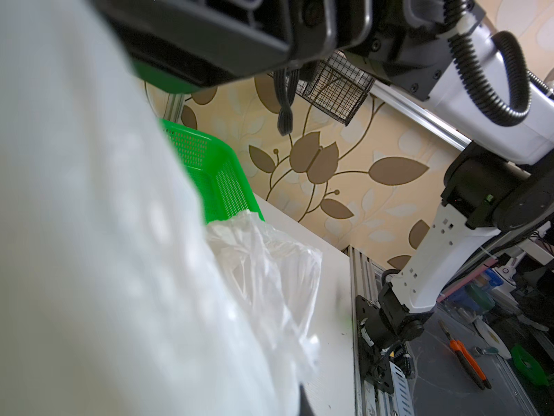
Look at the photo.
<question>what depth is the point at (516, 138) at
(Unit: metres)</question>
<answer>The depth is 0.236 metres.</answer>
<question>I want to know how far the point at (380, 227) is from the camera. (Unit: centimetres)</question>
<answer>The camera is 75.1 centimetres from the point at (380, 227).</answer>
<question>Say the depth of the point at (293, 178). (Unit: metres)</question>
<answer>Close to 0.763 metres.</answer>
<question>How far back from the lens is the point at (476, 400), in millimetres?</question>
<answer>544 millimetres or so.</answer>
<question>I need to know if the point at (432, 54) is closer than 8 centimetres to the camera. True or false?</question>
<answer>False</answer>
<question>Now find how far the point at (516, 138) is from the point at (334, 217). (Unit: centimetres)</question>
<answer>Straight line: 55.4 centimetres.</answer>
